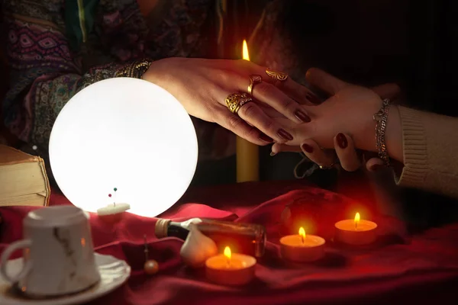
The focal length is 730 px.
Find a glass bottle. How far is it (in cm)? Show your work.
Position in the image: (219, 234)
Edges: (156, 224), (265, 241)
Apparent size = sqrt((265 - 156)^2 + (241 - 224)^2) = 110 px
True size: about 9.1 cm
Distance = focal length * true size / apparent size = 730 * 9.1 / 110 = 60.4 cm
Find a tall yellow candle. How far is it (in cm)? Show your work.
Position in the image: (246, 151)
Edges: (243, 40), (248, 180)
Apparent size = sqrt((248 - 243)^2 + (180 - 40)^2) = 140 px
True size: about 17.7 cm
Distance = focal length * true size / apparent size = 730 * 17.7 / 140 = 92.3 cm
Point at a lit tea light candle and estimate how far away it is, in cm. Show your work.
Position in the image: (230, 268)
Edges: (205, 268), (254, 268)
Apparent size = 254 - 205 = 49 px
True size: about 3.8 cm
Distance = focal length * true size / apparent size = 730 * 3.8 / 49 = 56.6 cm
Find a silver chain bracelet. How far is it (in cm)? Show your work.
Position in the image: (382, 131)
Edges: (384, 99), (385, 164)
Apparent size = sqrt((385 - 384)^2 + (164 - 99)^2) = 65 px
True size: about 6.2 cm
Distance = focal length * true size / apparent size = 730 * 6.2 / 65 = 69.6 cm
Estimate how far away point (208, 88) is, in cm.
73.5
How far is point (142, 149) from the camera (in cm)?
64.1
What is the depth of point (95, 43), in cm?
89.8
